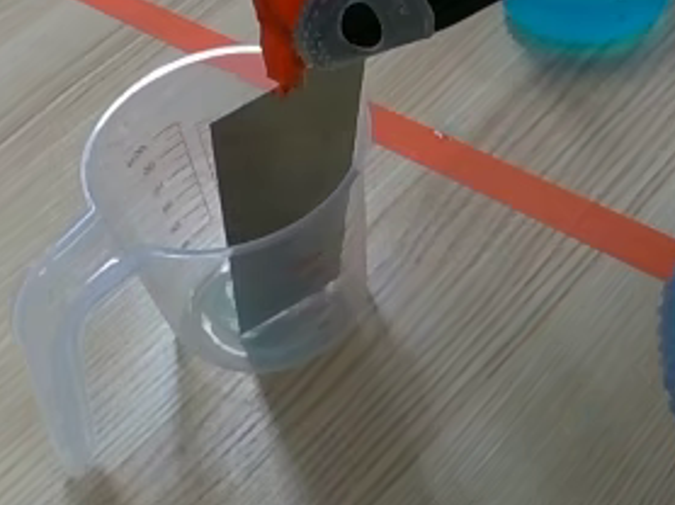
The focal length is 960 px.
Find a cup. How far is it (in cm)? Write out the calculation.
Position in the image: (156, 185)
Opposite edges: (122, 97), (255, 370)
Size in the image = sqrt((255 - 122)^2 + (370 - 97)^2) = 304 px
Physical size ≈ 10.8 cm
Distance = focal length * physical size / size in the image = 960 * 10.8 / 304 = 34.1 cm
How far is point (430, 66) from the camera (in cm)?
43.7
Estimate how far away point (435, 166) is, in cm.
39.5
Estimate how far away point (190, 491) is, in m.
0.325
